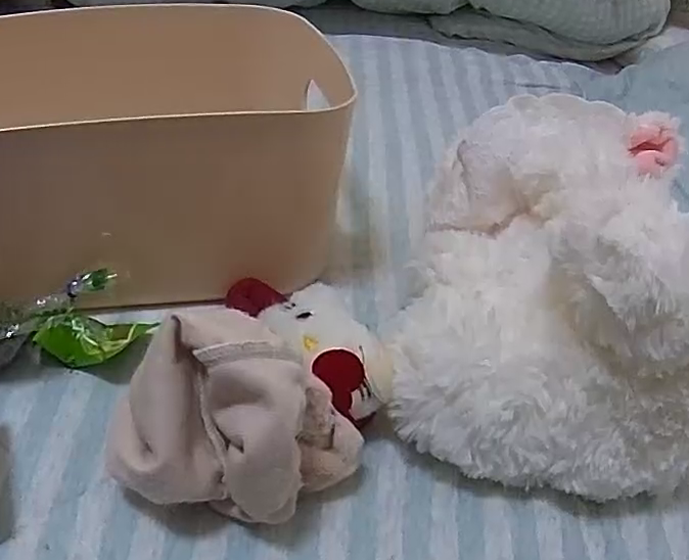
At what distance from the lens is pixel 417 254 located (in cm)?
37.3

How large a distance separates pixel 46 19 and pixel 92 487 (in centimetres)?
33.2

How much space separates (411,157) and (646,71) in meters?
0.39

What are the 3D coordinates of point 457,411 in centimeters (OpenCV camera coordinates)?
(4.7, 5.2, 30.7)

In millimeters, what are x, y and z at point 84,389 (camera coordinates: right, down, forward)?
(-120, 49, 336)

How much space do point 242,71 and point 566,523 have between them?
0.36 meters

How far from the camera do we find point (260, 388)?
256mm

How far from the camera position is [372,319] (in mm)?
408

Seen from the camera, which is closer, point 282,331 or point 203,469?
point 203,469

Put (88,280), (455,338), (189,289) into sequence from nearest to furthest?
(455,338) < (88,280) < (189,289)

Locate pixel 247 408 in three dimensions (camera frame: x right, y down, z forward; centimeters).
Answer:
(-3.3, 4.4, 25.9)

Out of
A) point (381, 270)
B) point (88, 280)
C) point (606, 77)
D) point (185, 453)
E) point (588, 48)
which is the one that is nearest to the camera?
point (185, 453)

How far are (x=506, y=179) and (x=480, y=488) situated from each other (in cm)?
14.2

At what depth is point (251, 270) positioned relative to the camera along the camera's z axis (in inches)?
15.48

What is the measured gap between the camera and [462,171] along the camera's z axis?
1.233ft

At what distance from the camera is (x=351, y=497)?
0.31 metres

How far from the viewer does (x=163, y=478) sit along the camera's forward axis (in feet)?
0.84

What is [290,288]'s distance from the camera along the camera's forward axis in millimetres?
410

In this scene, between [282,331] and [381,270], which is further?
[381,270]

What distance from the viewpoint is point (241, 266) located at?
1.275ft

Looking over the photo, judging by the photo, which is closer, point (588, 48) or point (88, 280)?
point (88, 280)

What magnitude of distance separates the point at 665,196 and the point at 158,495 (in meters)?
0.23

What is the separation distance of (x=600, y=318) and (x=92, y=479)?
8.40 inches
